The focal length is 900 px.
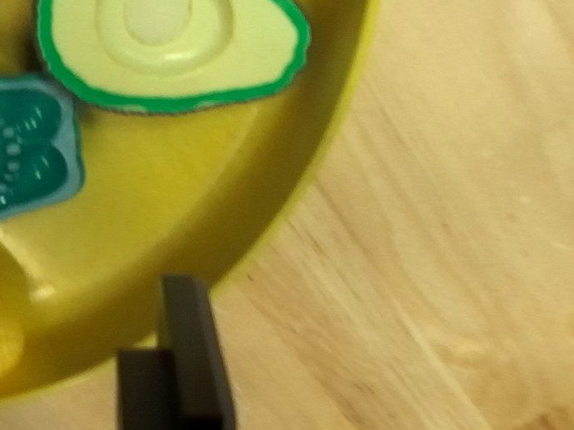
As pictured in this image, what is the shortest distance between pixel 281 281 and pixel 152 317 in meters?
0.043

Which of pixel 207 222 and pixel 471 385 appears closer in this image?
pixel 207 222

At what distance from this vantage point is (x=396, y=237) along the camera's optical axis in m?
0.272

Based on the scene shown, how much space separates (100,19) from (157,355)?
104 mm

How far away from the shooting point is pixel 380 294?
279 mm

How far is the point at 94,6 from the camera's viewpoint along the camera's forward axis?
20.5 centimetres

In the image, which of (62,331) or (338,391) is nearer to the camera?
(62,331)

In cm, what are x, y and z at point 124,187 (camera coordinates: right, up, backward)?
(-4.5, 0.8, -24.8)

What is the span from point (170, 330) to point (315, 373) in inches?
6.62

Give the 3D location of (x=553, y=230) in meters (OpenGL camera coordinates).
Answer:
(0.075, -0.006, -0.281)

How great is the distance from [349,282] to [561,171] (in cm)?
6.4

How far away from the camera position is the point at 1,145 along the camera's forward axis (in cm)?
21.3

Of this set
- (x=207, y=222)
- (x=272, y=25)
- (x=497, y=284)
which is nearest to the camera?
(x=272, y=25)

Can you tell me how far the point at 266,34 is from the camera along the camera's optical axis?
22.0 cm

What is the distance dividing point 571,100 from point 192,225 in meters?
0.106

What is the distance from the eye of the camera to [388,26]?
9.66 inches

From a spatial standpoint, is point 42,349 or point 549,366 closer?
point 42,349

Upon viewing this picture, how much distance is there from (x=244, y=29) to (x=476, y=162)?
8.4 centimetres

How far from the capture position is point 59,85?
0.215 m

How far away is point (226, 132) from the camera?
246 mm

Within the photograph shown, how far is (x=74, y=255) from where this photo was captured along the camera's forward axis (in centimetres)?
25.4

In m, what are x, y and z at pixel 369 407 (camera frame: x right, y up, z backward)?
(0.026, -0.063, -0.298)

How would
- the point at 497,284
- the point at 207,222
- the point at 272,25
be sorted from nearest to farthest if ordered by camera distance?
the point at 272,25 → the point at 207,222 → the point at 497,284
